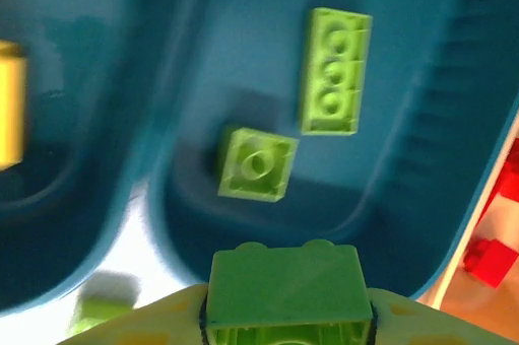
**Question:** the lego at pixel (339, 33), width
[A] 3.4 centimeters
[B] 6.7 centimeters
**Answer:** A

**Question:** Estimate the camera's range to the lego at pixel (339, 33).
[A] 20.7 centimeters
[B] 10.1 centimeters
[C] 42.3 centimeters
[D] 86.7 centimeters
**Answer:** A

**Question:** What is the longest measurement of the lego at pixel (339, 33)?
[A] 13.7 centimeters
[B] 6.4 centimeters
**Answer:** B

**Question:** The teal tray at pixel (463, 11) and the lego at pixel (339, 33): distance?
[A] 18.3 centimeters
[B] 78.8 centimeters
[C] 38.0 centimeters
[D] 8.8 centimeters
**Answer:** D

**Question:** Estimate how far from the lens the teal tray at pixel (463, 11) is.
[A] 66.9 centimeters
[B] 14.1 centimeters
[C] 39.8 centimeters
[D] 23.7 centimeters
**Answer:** D

